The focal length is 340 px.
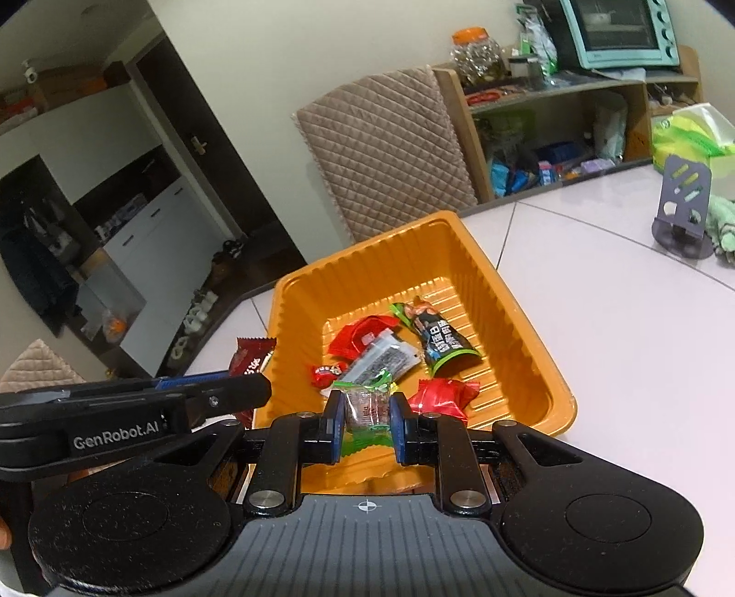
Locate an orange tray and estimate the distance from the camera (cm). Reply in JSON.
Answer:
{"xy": [519, 322], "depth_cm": 21.6}

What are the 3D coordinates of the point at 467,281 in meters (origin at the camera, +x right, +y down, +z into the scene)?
(0.094, -0.034, 0.310)

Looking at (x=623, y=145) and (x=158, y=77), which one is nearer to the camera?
(x=623, y=145)

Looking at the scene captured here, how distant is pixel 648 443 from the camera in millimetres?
170

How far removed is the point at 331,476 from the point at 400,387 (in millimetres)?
98

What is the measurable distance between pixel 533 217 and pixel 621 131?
0.84 metres

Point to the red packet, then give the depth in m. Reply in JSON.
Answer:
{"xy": [251, 356], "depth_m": 0.195}

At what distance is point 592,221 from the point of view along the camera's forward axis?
1.136ft

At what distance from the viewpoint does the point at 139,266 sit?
6.337 feet

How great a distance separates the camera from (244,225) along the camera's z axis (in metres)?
3.05

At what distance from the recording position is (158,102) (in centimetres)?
215.8

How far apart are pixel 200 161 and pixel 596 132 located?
2.98m

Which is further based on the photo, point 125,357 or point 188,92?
point 188,92

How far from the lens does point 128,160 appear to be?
75.78 inches

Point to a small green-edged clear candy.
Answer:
(366,407)

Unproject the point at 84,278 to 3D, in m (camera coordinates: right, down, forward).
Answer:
(-1.881, -0.262, 1.706)

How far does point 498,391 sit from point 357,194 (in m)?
0.89

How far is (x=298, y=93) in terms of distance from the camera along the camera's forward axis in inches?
39.45

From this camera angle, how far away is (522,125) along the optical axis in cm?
102.7
